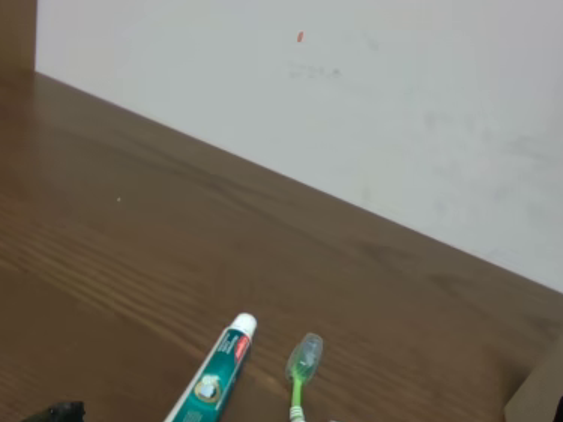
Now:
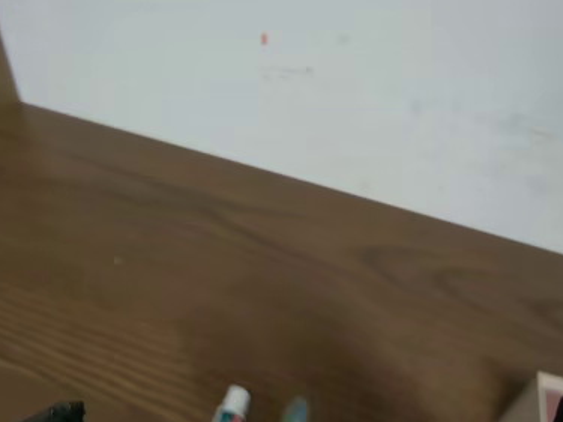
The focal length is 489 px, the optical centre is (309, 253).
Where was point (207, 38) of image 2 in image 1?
[245, 30]
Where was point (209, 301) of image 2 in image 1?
[212, 249]
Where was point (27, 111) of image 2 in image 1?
[38, 79]
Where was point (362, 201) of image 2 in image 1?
[363, 212]
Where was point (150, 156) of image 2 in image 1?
[160, 136]
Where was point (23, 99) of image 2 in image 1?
[36, 69]
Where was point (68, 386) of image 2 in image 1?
[51, 285]
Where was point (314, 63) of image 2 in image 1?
[342, 66]
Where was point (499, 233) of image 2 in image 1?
[491, 260]
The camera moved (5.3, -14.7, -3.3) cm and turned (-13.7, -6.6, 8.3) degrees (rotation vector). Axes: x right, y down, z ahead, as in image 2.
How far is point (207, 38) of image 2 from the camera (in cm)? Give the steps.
Match in image 1: (245, 30)
Lens distortion: small
With the camera's turn undone = (245, 30) rotated by (13.7, 6.6, -8.3) degrees = (251, -117)
Parallax in y = -117 - 38 = -155 px
Pixels from centre = -117 - 253 = -370 px
Depth = (focal length * move down - pixels from centre * move ahead) / parallax = (489 * (-14.7) - (-370) * (-3.3)) / (-155) = (-7188.3 - 1221) / (-155) = -8409.3 / (-155) = 54.3 cm
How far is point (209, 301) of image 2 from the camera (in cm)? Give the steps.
Match in image 1: (212, 249)
Lens distortion: small
With the camera's turn undone = (212, 249) rotated by (13.7, 6.6, -8.3) degrees = (260, 141)
Parallax in y = 141 - 301 = -160 px
Pixels from centre = 141 - 253 = -112 px
Depth = (focal length * move down - pixels from centre * move ahead) / parallax = (489 * (-14.7) - (-112) * (-3.3)) / (-160) = (-7188.3 - 369.6) / (-160) = -7557.9 / (-160) = 47.2 cm
